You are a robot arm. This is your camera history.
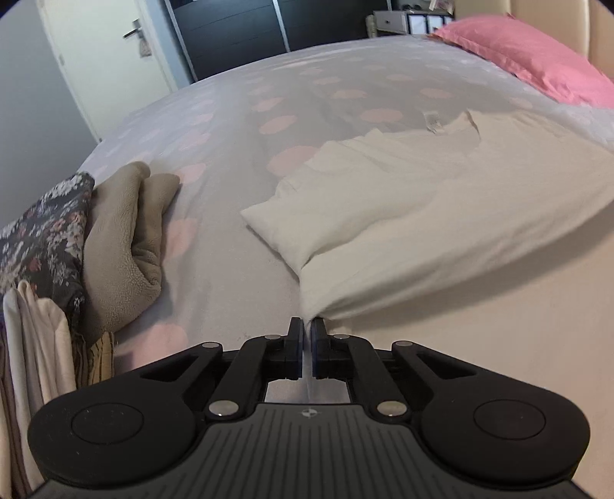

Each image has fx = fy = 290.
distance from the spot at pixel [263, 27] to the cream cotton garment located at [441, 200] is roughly 224 centimeters
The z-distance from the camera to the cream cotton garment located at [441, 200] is 22 centimeters.
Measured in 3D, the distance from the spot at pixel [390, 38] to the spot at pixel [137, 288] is 144 centimeters.
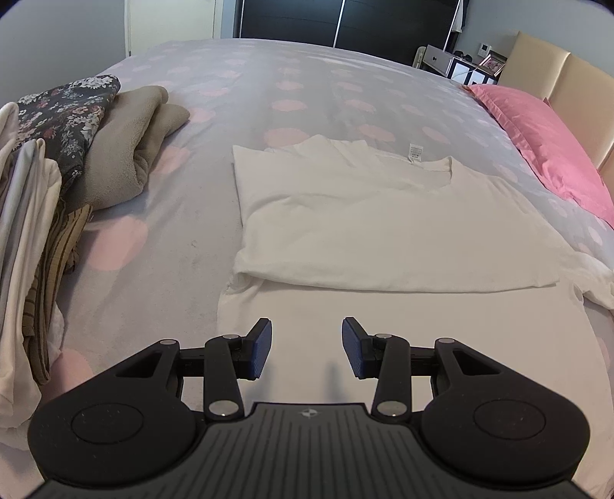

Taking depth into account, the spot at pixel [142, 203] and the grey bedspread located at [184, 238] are 8 centimeters apart.
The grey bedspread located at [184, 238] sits 26 centimeters from the camera.
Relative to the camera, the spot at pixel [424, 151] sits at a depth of 48 centimeters.
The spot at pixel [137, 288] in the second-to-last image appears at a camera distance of 20 centimeters.
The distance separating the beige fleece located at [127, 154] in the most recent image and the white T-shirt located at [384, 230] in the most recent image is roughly 28 centimeters.
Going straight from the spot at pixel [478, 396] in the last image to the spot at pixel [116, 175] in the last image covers 32 centimeters.
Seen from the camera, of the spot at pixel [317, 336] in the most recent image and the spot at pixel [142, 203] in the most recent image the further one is the spot at pixel [142, 203] in the most recent image.
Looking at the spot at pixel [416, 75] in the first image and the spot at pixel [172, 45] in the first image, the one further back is the spot at pixel [172, 45] in the first image.
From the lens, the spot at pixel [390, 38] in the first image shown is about 103 centimeters away.
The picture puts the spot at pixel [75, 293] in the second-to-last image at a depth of 18 centimeters.
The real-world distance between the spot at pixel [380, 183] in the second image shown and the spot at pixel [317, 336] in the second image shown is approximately 23 centimeters.
